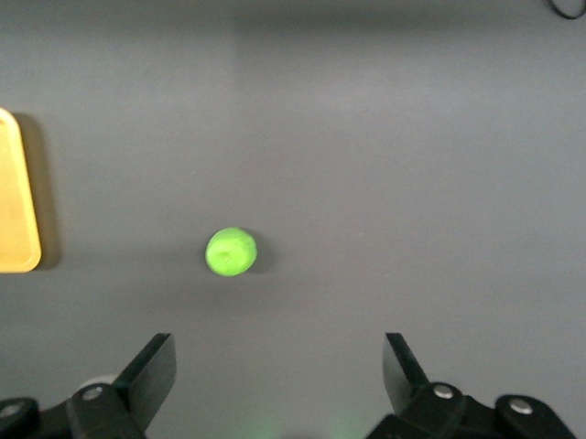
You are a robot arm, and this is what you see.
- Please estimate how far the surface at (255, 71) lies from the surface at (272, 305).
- 38.5 centimeters
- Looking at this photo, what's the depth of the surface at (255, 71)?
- 54.2 centimeters
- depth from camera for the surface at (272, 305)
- 62.0 centimeters
